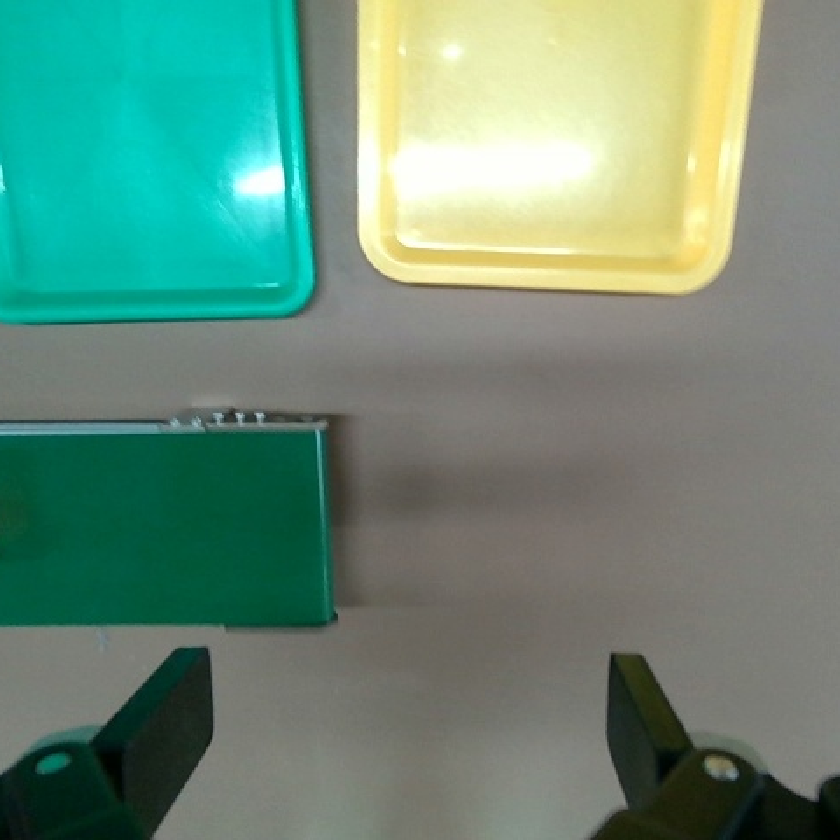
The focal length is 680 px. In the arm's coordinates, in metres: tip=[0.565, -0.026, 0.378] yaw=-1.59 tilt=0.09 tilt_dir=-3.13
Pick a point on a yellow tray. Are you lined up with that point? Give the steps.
Yellow tray: at (552, 144)
Going straight down, the gripper lands at: (440, 399)
Offset right in the picture ≈ 0.083 m
Offset up in the picture ≈ 0.188 m
Picture right, in the arm's axes = (cos(yaw), sin(yaw)) = (cos(-1.59), sin(-1.59)) = (-0.019, -1.000)
Picture up, in the arm's axes = (-sin(yaw), cos(yaw)) = (1.000, -0.019)
Move = offset right * picture right + offset up * picture up = 0.083 * (-0.019, -1.000) + 0.188 * (1.000, -0.019) = (0.186, -0.087) m
New position = tip + move = (0.565, -0.026) + (0.186, -0.087) = (0.751, -0.113) m
Distance to move = sqrt(0.186^2 + (-0.087)^2) = 0.205 m
Lined up (within 0.02 m)? 0.205 >= 0.02, so no
